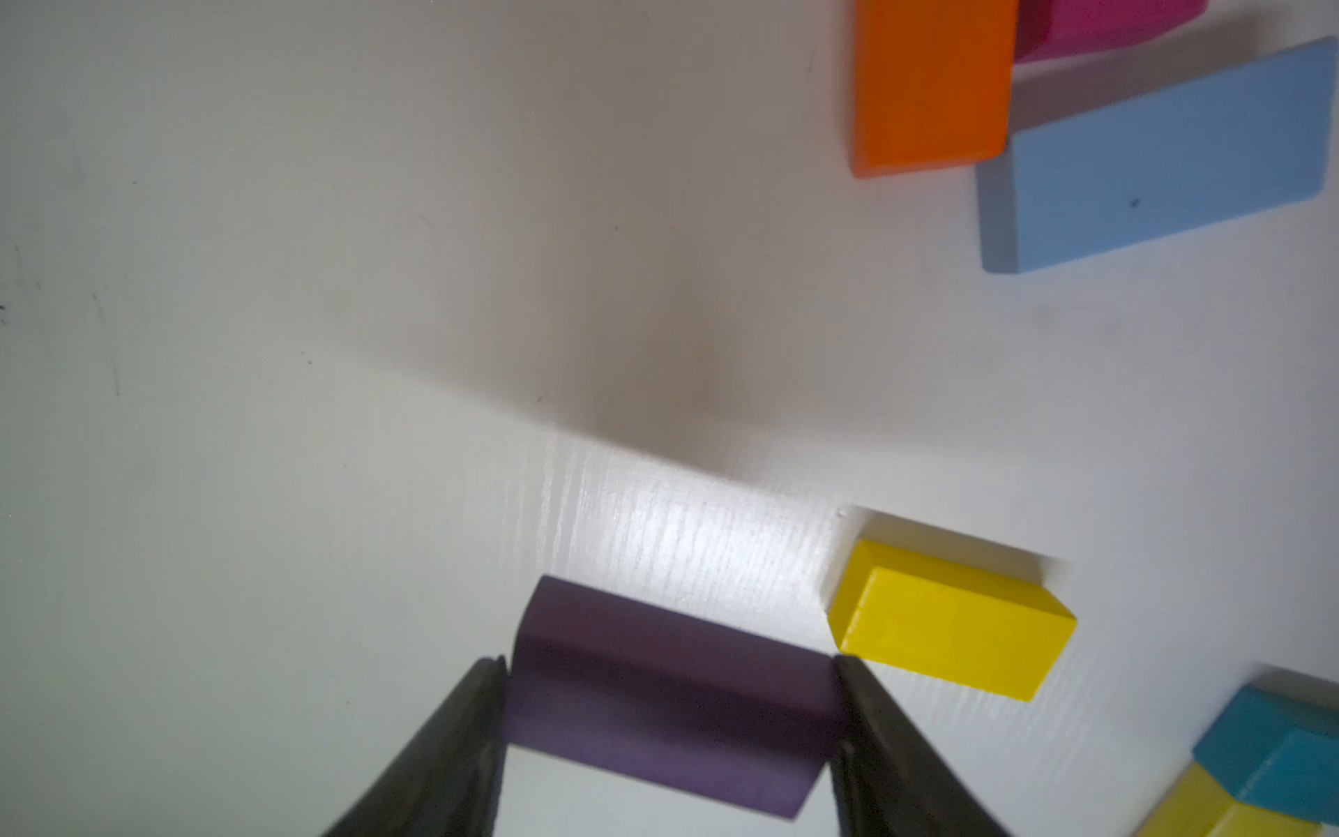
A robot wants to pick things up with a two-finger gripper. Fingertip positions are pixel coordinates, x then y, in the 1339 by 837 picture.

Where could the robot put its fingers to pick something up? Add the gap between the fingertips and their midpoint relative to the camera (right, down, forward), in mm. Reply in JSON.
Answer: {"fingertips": [[903, 678], [973, 531]], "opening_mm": 53, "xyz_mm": [82, 55, 143]}

